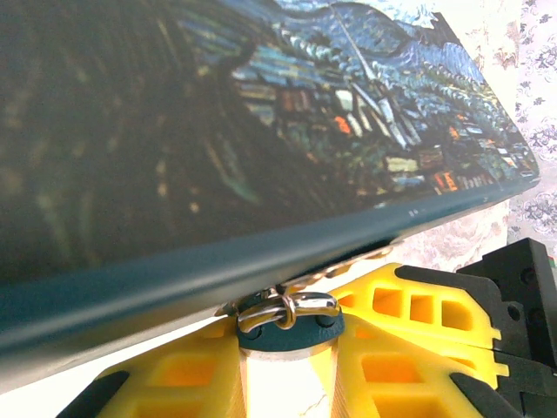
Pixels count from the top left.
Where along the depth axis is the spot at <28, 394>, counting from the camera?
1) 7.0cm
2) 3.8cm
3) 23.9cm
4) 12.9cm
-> 4
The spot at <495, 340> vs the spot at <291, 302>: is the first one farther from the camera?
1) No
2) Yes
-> 2
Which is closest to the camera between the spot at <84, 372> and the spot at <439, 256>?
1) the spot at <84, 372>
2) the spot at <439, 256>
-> 1
